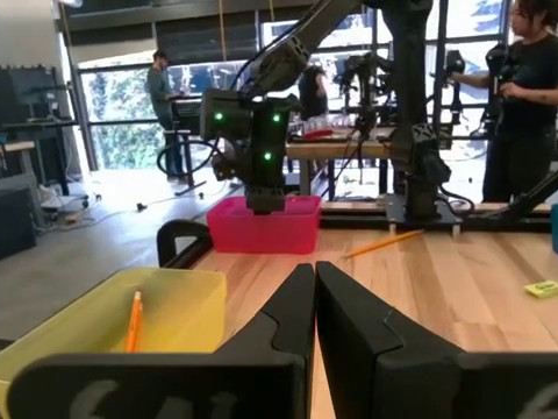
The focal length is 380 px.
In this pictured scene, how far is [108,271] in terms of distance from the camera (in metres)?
2.52

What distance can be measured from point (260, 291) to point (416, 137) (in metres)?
0.36

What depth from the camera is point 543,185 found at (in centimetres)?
62.6

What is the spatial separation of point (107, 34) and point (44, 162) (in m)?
1.72

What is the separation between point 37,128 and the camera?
3.60m

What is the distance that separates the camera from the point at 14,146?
3.03 metres

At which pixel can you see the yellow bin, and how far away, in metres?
(152, 314), 0.422 metres

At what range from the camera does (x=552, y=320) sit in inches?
15.49

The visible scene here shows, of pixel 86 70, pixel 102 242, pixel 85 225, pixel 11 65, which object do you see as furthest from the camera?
pixel 86 70

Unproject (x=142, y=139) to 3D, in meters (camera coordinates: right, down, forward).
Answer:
(-1.639, -0.844, 4.512)

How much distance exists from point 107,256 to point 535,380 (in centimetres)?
303.8

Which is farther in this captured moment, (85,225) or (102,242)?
(85,225)

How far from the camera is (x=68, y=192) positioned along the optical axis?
4.01m

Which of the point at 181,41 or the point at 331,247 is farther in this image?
the point at 181,41

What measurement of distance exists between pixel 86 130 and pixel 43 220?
1.76m

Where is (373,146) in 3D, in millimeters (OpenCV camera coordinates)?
(468, -312, 1863)

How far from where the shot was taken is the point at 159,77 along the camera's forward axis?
4.07 metres

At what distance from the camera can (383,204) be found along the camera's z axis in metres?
0.78
